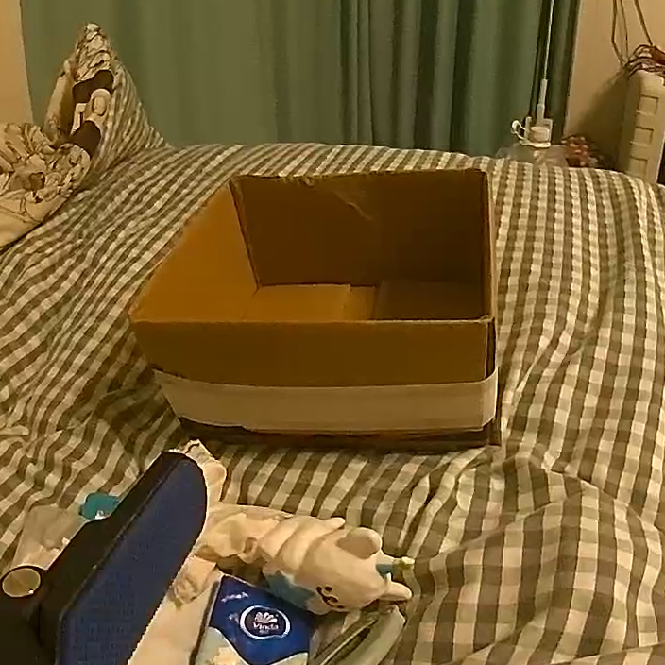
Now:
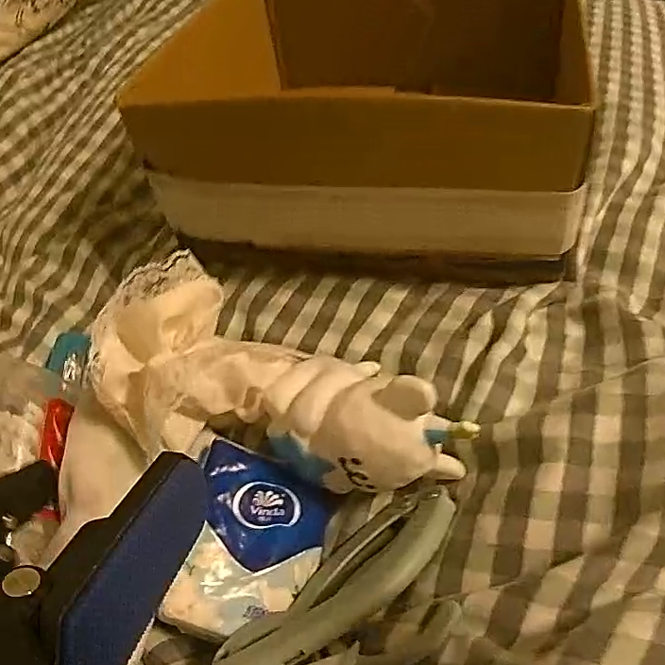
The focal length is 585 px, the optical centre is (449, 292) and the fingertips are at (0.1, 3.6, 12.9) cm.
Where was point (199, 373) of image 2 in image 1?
[210, 529]
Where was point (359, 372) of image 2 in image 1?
[328, 526]
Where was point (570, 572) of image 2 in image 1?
[482, 657]
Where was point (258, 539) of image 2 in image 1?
[260, 646]
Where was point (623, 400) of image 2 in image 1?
[524, 536]
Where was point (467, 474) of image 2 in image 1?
[413, 596]
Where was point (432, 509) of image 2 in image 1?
[387, 621]
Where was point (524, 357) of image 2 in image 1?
[455, 508]
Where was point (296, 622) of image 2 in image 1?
out of view
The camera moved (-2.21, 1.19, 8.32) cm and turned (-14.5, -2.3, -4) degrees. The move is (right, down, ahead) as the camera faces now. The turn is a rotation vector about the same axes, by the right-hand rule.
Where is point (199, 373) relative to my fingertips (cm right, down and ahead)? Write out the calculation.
Same point in image 1: (210, 529)
Lens distortion: too large to triangulate
Depth by eye: about 19.4 cm
Right of the camera: about -9.0 cm
Down from the camera: about 2.9 cm
Offset = (right, down, depth) - fingertips = (-9.0, 2.9, 19.4) - (0.1, 3.6, 12.9) = (-9.1, -0.7, 6.5) cm
Between the fingers? no
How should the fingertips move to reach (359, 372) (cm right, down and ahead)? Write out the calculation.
Same point in image 1: (328, 526)
Lens distortion: too large to triangulate
Depth by eye: about 21.5 cm
Right of the camera = (x - centre x) * depth / focal length = (359 - 449) * 21.5 / 585 = -3.3 cm
Down from the camera = (y - centre y) * depth / focal length = (372 - 292) * 21.5 / 585 = 2.9 cm
Offset = (right, down, depth) - fingertips = (-3.3, 2.9, 21.5) - (0.1, 3.6, 12.9) = (-3.4, -0.7, 8.6) cm
Between the fingers? no
